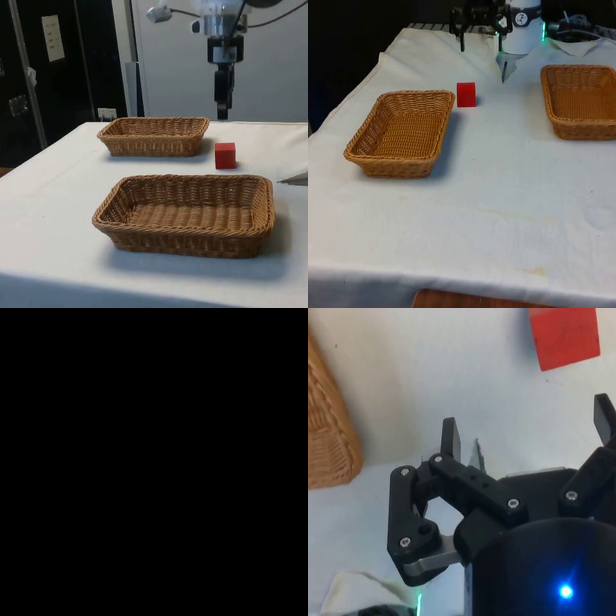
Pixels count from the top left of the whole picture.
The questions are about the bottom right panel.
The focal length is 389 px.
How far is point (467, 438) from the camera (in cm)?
43.5
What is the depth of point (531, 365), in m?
0.379
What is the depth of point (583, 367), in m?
0.380
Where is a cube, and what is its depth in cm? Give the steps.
Location: (565, 335)
Edge pixels: (534, 340), (598, 331)
Size in pixels = sqrt((598 - 534)^2 + (340 - 331)^2) = 65 px
Real size ≈ 5.0 cm
Depth = focal length * real size / size in pixels = 389 * 5.0 / 65 = 29.9 cm
